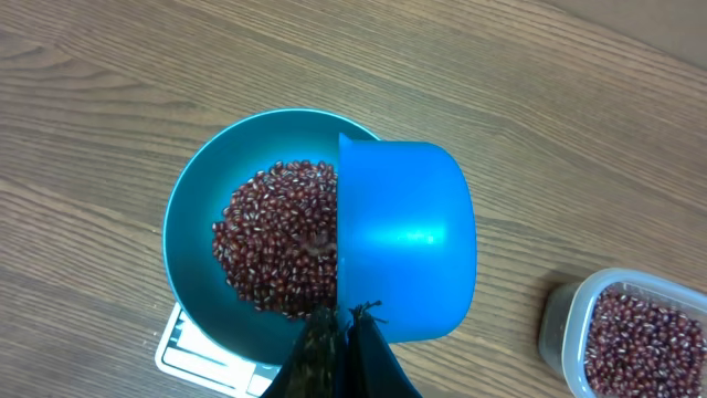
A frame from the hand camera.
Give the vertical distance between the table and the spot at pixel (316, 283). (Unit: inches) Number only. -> 2.0
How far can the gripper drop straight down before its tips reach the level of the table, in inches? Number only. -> 9.3
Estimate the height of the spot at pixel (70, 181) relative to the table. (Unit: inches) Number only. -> 0.0
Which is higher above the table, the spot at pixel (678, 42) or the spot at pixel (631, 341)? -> spot at pixel (631, 341)
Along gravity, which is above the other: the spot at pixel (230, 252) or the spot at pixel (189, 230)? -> spot at pixel (189, 230)
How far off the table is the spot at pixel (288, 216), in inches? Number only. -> 2.0
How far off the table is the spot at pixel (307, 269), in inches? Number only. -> 2.0
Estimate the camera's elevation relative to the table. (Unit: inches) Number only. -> 13.2
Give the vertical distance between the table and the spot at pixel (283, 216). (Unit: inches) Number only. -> 2.0
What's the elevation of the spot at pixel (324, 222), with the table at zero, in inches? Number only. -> 1.9
